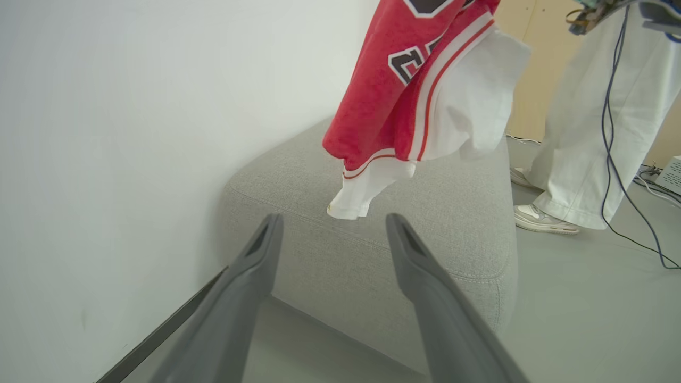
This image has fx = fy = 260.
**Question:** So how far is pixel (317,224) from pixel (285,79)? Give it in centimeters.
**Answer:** Approx. 40.9 cm.

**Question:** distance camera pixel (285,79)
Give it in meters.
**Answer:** Approx. 0.643 m.

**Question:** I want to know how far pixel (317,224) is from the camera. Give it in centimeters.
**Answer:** Approx. 41.6 cm.

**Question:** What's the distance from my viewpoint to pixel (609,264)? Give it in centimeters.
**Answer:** Approx. 81.5 cm.

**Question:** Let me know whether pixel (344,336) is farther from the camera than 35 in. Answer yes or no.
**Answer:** No.

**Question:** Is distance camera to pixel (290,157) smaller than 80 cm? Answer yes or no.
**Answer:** Yes.

